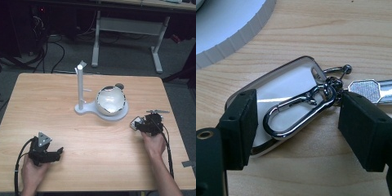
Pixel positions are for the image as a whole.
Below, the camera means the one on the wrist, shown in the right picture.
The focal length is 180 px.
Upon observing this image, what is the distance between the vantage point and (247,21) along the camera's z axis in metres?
0.13

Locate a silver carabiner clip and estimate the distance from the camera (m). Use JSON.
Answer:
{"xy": [295, 110], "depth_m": 0.108}

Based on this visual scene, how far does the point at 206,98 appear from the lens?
12.6 cm

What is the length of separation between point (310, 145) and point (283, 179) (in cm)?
2.5

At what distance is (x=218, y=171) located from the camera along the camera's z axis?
4.9 centimetres

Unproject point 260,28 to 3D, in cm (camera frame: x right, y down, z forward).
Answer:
(-2.8, -5.8, 14.6)

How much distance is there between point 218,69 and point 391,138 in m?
0.12

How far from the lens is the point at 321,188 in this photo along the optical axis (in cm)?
9.9

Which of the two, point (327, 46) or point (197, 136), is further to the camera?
point (327, 46)

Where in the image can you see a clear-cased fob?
(283,82)

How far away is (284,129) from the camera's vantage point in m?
0.10

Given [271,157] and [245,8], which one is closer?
[271,157]

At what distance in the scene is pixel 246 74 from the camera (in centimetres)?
13.2

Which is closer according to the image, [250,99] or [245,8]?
[250,99]

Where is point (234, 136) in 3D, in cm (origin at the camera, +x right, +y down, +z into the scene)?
(-2.3, 1.5, 6.8)

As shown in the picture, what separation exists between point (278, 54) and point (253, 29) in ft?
0.10

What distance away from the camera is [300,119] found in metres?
0.10

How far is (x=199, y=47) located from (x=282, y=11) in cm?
7.6

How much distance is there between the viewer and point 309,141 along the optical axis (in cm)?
11.0
